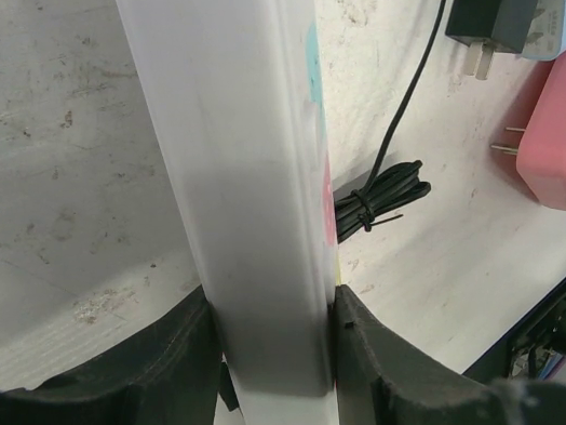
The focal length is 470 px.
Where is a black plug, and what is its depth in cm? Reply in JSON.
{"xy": [495, 5], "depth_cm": 21.0}
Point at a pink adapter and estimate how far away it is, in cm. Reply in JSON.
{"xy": [564, 134], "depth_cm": 26.2}
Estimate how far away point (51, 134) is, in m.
0.13
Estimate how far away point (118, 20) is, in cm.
13.4
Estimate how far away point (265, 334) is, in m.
0.12
